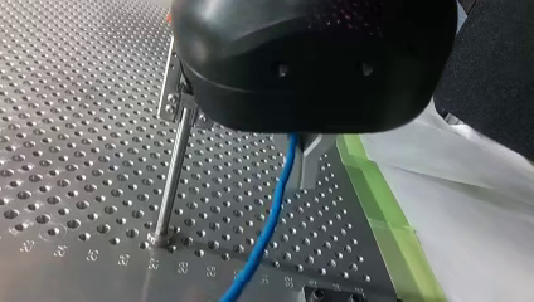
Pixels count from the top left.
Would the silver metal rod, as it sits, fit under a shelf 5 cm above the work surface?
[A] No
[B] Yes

A

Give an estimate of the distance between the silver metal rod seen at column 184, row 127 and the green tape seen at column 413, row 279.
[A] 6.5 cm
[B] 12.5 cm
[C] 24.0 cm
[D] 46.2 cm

C

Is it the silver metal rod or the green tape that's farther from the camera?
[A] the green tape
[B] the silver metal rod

A

